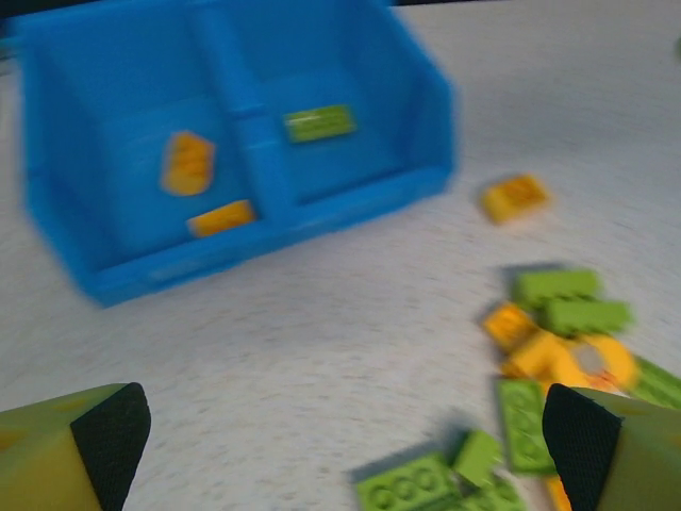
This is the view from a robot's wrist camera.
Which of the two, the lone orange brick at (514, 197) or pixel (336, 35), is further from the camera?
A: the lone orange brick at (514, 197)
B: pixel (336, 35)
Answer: B: pixel (336, 35)
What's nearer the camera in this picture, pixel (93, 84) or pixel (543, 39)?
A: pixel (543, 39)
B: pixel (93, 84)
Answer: B: pixel (93, 84)
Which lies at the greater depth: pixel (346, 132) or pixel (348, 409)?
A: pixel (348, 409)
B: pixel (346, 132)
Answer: B: pixel (346, 132)
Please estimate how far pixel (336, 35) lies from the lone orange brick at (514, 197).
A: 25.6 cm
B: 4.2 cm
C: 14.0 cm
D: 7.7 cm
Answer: A: 25.6 cm
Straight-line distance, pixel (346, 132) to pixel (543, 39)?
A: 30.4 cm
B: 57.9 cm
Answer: A: 30.4 cm
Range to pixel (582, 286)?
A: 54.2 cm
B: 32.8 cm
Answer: B: 32.8 cm
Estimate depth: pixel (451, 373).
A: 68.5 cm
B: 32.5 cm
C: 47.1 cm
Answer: B: 32.5 cm
